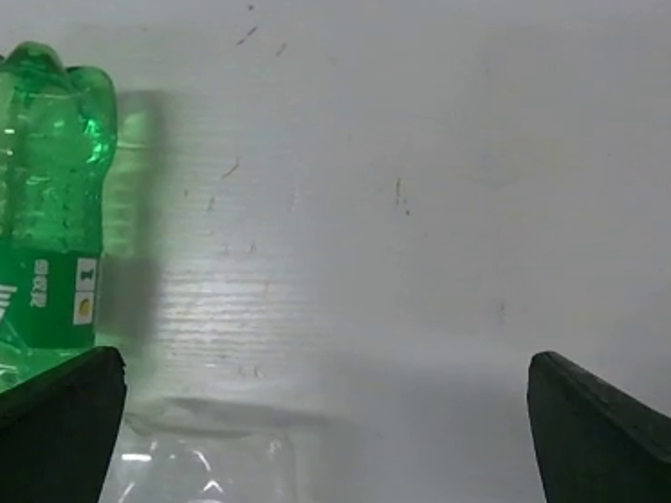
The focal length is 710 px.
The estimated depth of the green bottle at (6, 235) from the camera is 22.3 cm.
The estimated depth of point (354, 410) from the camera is 25.3 cm.
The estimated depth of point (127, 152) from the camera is 27.6 cm.
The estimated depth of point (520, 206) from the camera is 25.3 cm.
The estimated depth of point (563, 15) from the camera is 25.9 cm.
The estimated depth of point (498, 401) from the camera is 24.7 cm.
